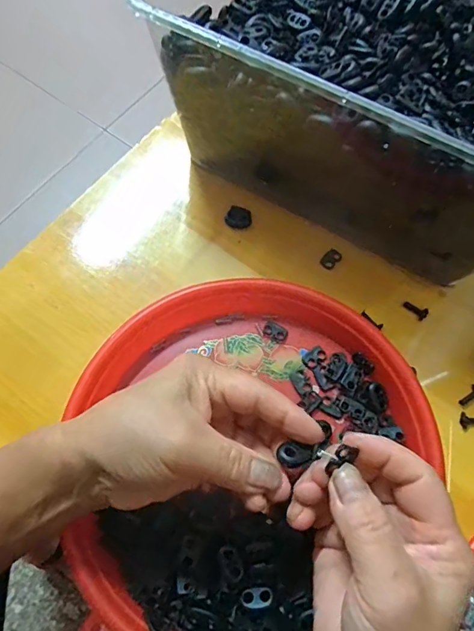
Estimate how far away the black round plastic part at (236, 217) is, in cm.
37.6
